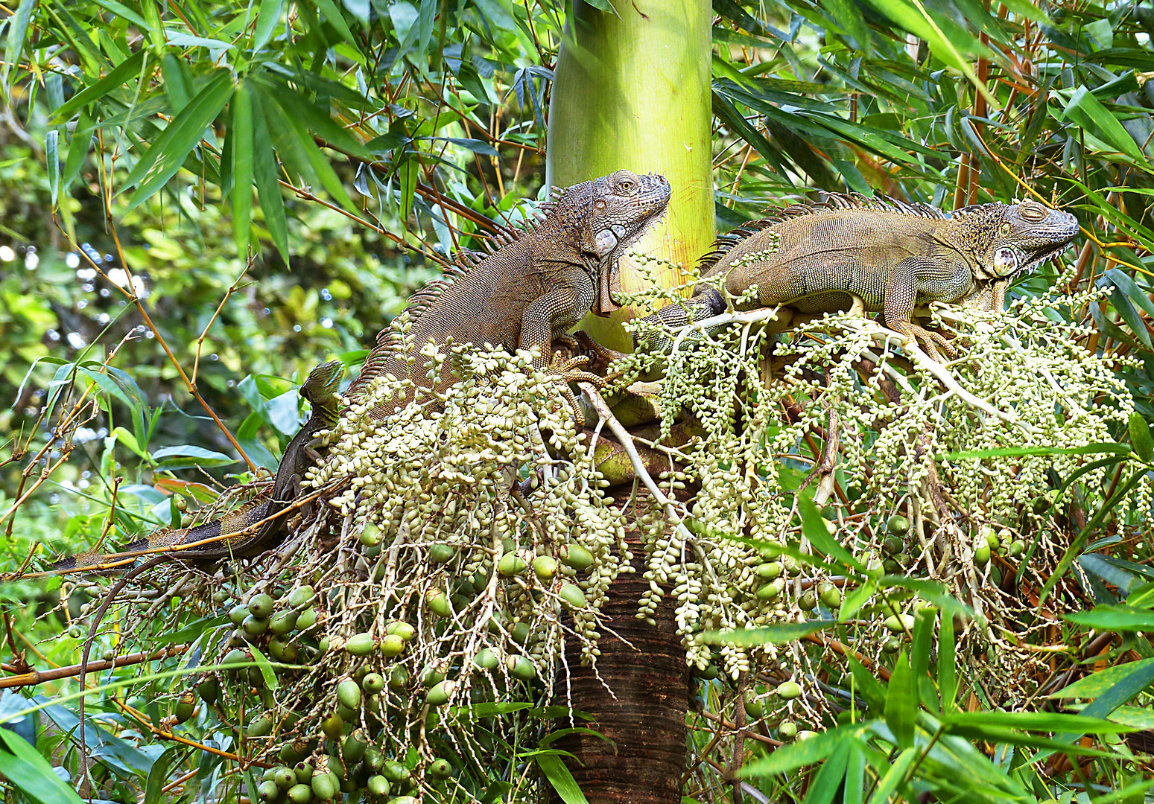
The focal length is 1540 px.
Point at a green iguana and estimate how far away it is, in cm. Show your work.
Pixel: (880, 257)
Edges: (652, 316), (1071, 240)
Size in the image = sqrt((1071 - 652)**2 + (316 - 240)**2) = 426 px
Physical size ~ 41.0 cm
Distance from the camera = focal length * physical size / size in the image = 1540 * 41.0 / 426 = 148.2 cm
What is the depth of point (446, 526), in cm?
126.8
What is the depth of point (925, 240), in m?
1.496
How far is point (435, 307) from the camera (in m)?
1.574
